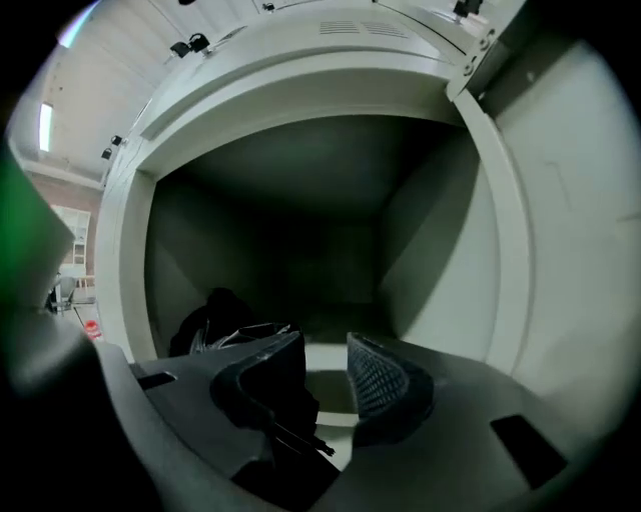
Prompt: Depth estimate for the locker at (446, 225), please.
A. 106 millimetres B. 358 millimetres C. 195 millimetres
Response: A

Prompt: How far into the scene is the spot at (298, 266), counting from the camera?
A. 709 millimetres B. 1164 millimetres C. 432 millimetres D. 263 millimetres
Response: C

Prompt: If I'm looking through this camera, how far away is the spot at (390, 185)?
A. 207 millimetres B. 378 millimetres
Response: A

